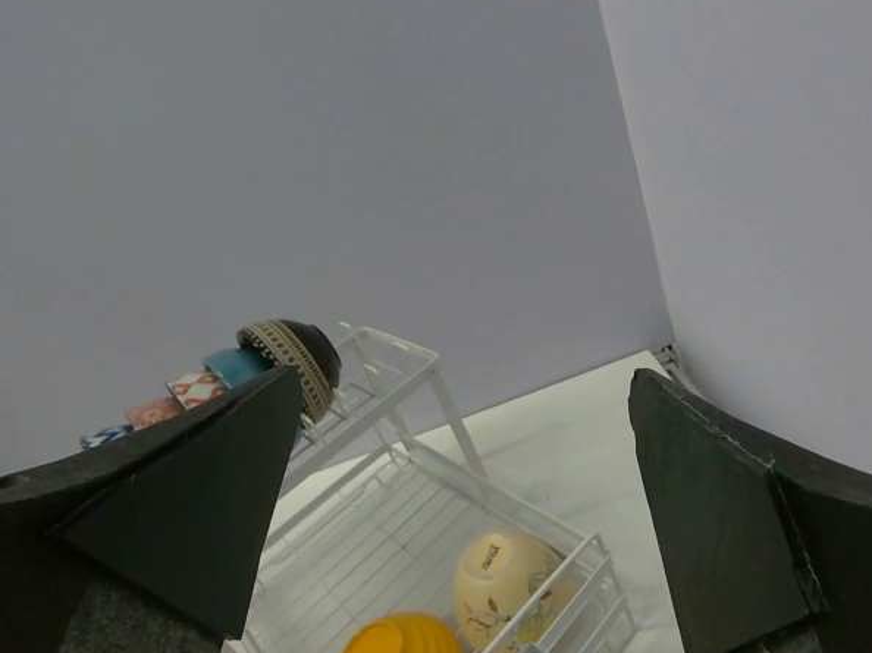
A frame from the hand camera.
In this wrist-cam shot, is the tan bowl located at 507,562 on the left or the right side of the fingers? right
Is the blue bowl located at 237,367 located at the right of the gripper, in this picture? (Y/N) N.
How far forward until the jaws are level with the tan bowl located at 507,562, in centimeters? 7.0
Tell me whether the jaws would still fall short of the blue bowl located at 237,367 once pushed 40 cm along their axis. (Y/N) N.
